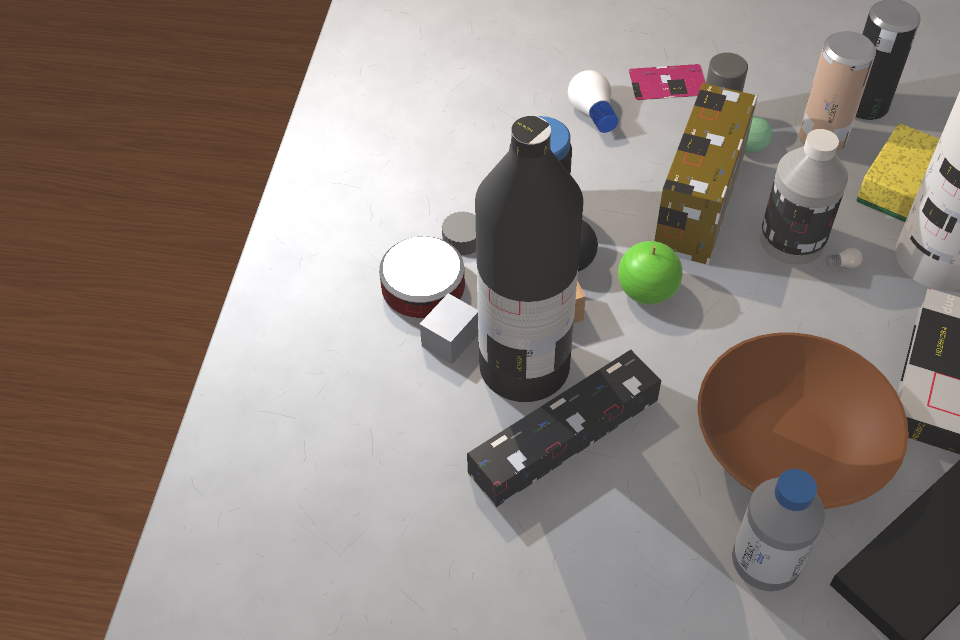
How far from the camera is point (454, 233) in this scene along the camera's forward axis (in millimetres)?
1204

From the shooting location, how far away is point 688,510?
1032mm

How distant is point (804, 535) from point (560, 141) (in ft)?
1.488

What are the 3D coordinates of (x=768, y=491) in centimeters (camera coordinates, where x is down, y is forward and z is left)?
(13.6, 92.2, -22.8)

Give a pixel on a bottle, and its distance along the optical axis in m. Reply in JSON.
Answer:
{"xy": [778, 531], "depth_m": 0.912}

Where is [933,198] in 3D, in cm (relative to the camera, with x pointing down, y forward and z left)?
(-11.6, 110.8, -43.2)

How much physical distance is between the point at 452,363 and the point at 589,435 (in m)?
0.159

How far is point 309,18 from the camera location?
289.8cm

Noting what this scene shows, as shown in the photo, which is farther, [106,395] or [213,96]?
[213,96]

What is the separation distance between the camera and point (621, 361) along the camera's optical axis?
1086 mm

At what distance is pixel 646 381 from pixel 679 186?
203 millimetres

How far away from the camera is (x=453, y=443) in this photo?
1077 millimetres

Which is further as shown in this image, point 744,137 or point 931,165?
point 744,137

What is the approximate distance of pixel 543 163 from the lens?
0.892 metres

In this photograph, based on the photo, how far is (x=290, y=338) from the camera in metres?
1.152

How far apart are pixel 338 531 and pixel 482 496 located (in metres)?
0.131

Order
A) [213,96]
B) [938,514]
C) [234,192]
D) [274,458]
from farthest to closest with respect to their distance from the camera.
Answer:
1. [213,96]
2. [234,192]
3. [274,458]
4. [938,514]

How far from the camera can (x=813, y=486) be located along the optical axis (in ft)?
2.949
